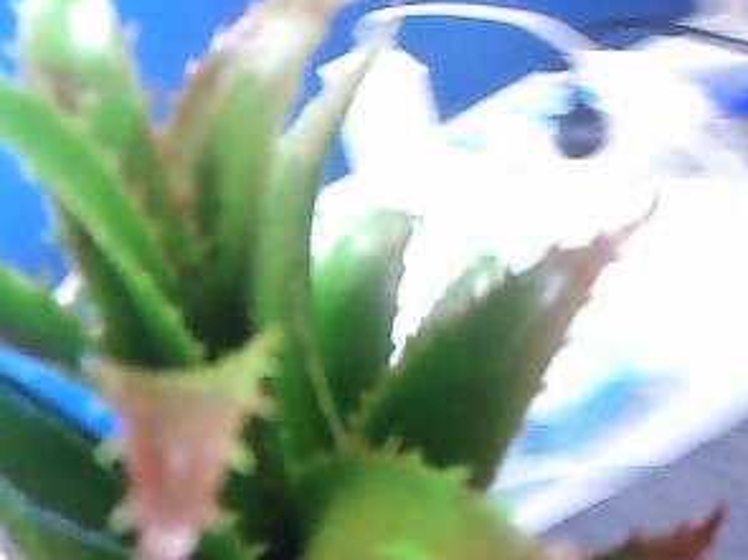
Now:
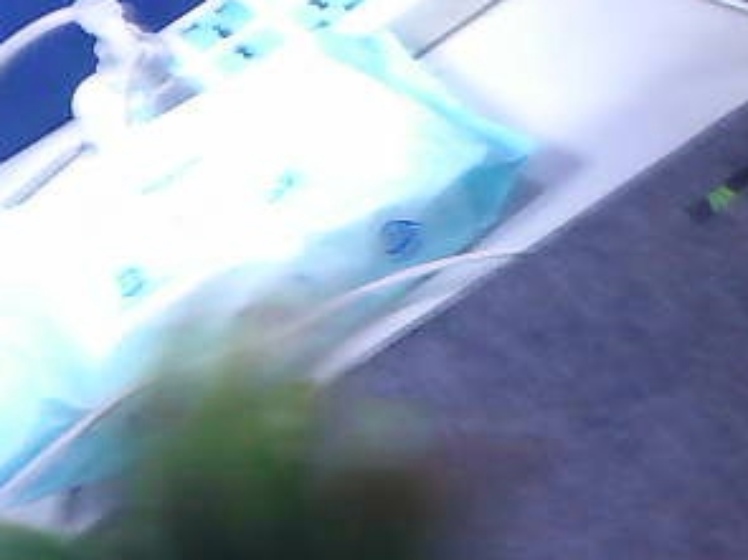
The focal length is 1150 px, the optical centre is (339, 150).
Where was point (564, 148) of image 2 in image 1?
[664, 370]
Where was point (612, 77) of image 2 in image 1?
[706, 310]
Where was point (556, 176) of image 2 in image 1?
[659, 394]
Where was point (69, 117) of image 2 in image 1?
hidden
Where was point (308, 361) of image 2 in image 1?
hidden
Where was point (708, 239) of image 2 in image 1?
out of view
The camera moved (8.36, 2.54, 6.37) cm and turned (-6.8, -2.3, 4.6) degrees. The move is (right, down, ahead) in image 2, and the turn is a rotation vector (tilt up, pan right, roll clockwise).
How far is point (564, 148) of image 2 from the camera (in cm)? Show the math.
Match in image 1: (664, 370)
Lens distortion: small
With the camera's turn undone = (664, 370) rotated by (6.8, 2.3, -4.6) degrees = (721, 205)
Shift in x = 721 − 564 = 157 px
Pixels from centre = 721 − 339 = 382 px
Depth = (focal length × move right − pixels from centre × move ahead) / shift = (1150 × 8.36 − 382 × 6.37) / 157 = (9614 − 2433.34) / 157 = 7180.66 / 157 = 45.7 cm
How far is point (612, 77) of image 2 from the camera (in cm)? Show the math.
Match in image 1: (706, 310)
Lens distortion: small
With the camera's turn undone = (706, 310) rotated by (6.8, 2.3, -4.6) degrees = (761, 142)
Shift in x = 761 − 612 = 149 px
Pixels from centre = 761 − 339 = 422 px
Depth = (focal length × move right − pixels from centre × move ahead) / shift = (1150 × 8.36 − 422 × 6.37) / 149 = (9614 − 2688.14) / 149 = 6925.86 / 149 = 46.5 cm
